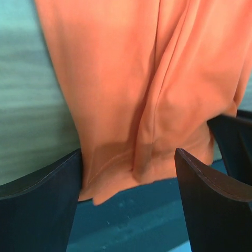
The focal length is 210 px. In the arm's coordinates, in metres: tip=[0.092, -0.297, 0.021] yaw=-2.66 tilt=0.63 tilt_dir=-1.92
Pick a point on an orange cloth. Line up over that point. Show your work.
Orange cloth: at (146, 78)
Spot straight below the gripper: (121, 147)
Error right in the image ≈ 0.022 m
Error up in the image ≈ 0.049 m
Image right, in the arm's axes = (cos(yaw), sin(yaw)) = (cos(-2.66), sin(-2.66)) = (-0.886, -0.463)
Image up, in the arm's axes = (-sin(yaw), cos(yaw)) = (0.463, -0.886)
Move = error right · image right + error up · image up = 0.022 · (-0.886, -0.463) + 0.049 · (0.463, -0.886) = (0.003, -0.054) m
Goal = tip + move = (0.092, -0.297) + (0.003, -0.054) = (0.095, -0.351) m
Length of the move = √(0.003² + (-0.054)²) = 0.054 m
Lined up to begin with (within 0.02 m)? 0.054 ≥ 0.02, so no
